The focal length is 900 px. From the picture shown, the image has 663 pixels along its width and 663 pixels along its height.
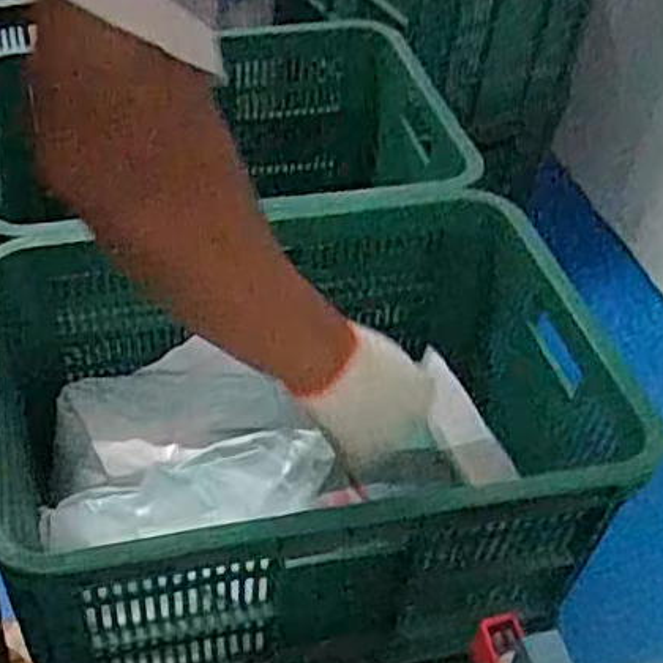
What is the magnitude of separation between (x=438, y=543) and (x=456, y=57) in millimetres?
1110

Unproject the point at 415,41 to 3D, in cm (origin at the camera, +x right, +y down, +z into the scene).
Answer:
(13.5, -47.7, 156.3)

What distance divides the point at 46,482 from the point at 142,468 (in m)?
0.10

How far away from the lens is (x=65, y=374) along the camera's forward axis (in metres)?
0.94

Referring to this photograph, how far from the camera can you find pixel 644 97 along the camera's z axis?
1.67 m

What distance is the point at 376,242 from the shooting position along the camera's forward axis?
0.97 meters

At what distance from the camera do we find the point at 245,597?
678mm

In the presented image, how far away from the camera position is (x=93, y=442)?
34.08 inches

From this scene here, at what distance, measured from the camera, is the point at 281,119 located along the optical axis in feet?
4.07

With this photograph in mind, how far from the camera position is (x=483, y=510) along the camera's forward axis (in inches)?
26.20

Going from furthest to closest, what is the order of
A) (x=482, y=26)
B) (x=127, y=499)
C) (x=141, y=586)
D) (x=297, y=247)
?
(x=482, y=26) > (x=297, y=247) > (x=127, y=499) > (x=141, y=586)

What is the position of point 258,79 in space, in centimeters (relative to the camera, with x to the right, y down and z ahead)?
(-9.7, -32.2, 118.8)

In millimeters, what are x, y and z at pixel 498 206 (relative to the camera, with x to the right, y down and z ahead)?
(171, -129, 977)

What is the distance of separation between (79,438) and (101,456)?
0.098 ft

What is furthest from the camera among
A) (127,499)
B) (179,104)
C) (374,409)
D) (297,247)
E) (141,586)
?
(179,104)

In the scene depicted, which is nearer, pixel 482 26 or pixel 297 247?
pixel 297 247

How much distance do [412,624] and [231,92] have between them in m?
0.71

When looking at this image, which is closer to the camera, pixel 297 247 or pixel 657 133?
pixel 297 247

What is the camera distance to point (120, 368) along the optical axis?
95.6 cm

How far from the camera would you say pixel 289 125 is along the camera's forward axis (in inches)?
49.23

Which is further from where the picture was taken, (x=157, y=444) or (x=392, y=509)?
(x=157, y=444)

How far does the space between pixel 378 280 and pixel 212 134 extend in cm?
37.0

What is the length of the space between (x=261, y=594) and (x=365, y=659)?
180mm
